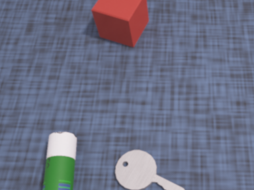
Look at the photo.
Given the battery at pixel column 58, row 185 and the cube at pixel column 121, row 14, the farther one from the lens is the cube.
Given the key at pixel column 142, row 173 and the spot at pixel column 68, row 72, the farther one from the lens is the spot at pixel column 68, row 72.
Given the spot at pixel column 245, row 69 and the spot at pixel column 217, row 6, the farther one from the lens is the spot at pixel column 217, row 6.
